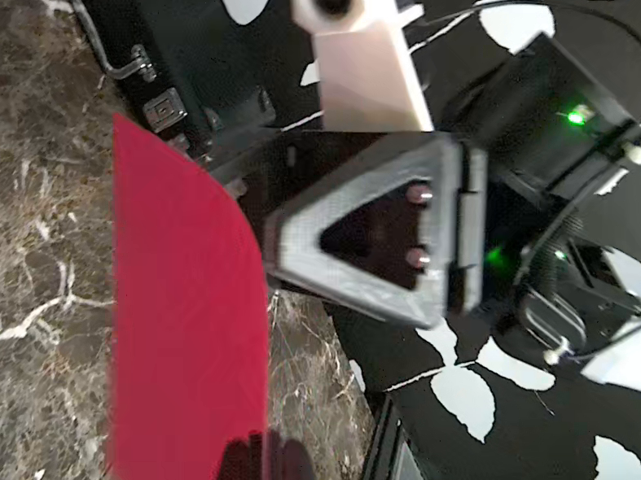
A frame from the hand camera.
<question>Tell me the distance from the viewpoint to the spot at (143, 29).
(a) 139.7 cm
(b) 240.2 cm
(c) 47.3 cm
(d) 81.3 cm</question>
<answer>c</answer>
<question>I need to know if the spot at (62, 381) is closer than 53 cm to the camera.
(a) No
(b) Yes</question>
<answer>b</answer>
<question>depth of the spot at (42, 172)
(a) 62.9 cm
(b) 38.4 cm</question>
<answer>b</answer>
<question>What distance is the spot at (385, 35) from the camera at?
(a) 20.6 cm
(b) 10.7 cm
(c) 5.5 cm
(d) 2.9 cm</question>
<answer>a</answer>
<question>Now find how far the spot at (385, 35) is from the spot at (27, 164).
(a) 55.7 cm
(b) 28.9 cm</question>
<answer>b</answer>
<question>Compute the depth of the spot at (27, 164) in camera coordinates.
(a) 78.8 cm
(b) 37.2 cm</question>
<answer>b</answer>
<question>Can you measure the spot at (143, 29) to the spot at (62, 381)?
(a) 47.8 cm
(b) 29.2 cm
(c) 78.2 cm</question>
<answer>b</answer>
